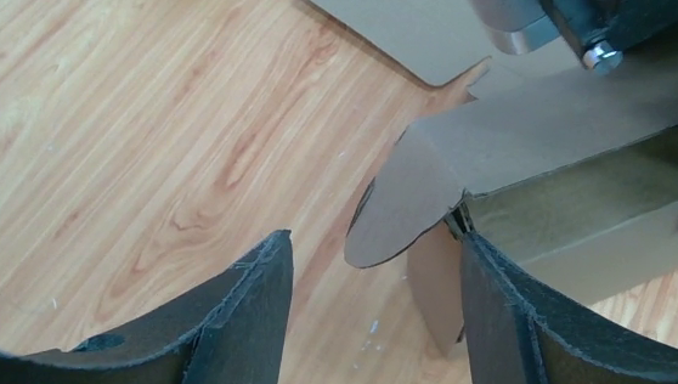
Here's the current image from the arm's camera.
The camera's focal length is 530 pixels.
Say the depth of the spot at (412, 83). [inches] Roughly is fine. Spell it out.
Sixteen inches
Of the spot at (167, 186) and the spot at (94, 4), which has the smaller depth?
The spot at (167, 186)
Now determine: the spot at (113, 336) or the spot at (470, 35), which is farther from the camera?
The spot at (470, 35)
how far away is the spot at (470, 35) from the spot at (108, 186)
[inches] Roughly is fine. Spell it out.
Twelve inches
